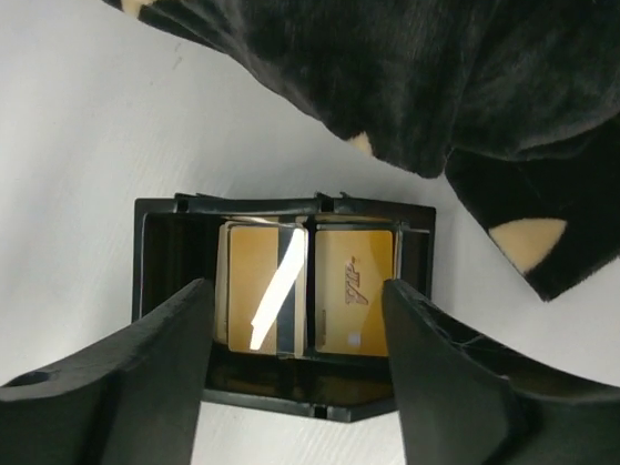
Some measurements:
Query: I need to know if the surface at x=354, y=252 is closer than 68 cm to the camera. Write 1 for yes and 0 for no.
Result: 1
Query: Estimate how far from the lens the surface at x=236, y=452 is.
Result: 35.6 cm.
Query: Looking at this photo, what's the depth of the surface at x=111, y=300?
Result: 39.0 cm.
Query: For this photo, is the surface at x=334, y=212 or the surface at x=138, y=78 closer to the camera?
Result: The surface at x=334, y=212.
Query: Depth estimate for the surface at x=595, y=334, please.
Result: 29.3 cm.
